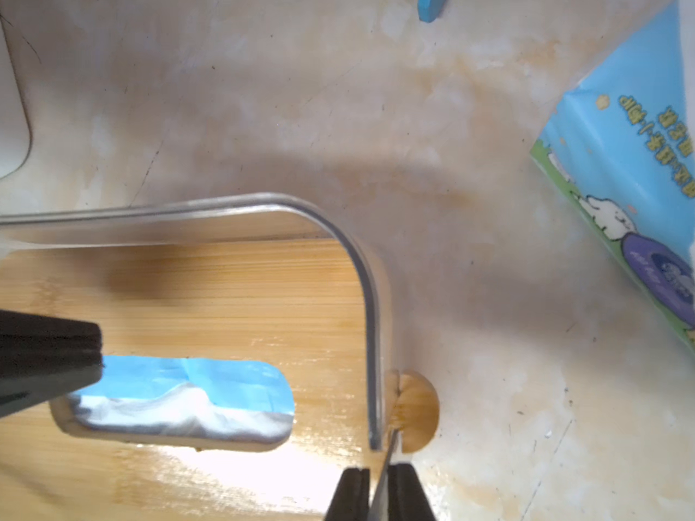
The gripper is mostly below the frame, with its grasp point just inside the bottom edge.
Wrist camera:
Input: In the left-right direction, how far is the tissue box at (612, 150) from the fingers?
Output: right 0.076m
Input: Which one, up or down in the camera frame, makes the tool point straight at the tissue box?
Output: up
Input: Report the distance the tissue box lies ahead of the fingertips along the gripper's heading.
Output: 0.062m
